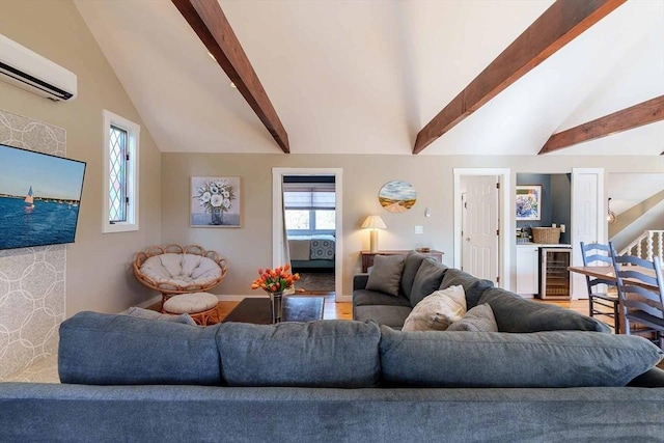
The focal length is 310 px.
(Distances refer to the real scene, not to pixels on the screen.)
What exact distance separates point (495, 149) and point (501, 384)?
14.6 feet

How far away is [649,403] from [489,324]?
57 centimetres

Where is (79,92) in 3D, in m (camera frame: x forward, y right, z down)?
(3.15, -2.53, -1.29)

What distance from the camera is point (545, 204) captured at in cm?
544

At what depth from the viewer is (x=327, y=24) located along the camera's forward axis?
9.46 ft

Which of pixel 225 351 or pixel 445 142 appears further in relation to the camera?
pixel 445 142

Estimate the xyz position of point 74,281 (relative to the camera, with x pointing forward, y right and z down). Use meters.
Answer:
(3.15, -2.58, 0.60)

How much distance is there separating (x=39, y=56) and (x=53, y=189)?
108cm

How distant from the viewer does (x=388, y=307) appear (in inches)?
111

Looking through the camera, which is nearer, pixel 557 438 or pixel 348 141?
pixel 557 438

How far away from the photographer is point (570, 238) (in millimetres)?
4801

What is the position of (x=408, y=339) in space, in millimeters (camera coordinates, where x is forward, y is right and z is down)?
(1062, 258, 400)

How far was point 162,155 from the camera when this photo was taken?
15.4ft

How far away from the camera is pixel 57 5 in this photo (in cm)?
284

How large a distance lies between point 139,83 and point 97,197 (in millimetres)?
1448

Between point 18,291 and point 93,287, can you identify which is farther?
point 93,287

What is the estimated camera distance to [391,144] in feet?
15.0

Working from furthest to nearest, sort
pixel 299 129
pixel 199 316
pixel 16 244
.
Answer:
pixel 299 129
pixel 199 316
pixel 16 244

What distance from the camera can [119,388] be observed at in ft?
3.10

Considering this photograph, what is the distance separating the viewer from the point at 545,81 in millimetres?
3650

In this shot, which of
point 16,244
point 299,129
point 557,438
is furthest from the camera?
point 299,129

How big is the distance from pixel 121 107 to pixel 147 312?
11.3 feet

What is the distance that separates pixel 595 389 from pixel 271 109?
11.7ft
